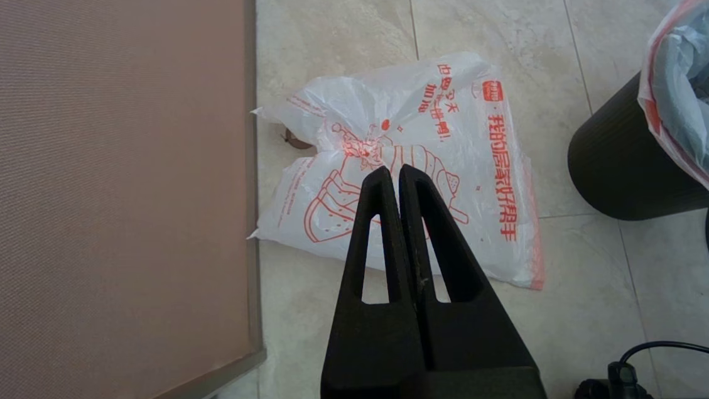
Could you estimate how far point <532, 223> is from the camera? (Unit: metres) Roughly 0.664 metres from the viewpoint.
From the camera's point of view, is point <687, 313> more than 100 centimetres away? Nope
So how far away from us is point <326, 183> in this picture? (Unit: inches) 21.7 inches, roughly.
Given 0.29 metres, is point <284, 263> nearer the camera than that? Nope
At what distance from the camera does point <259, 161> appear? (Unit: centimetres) Close to 72.9 centimetres.
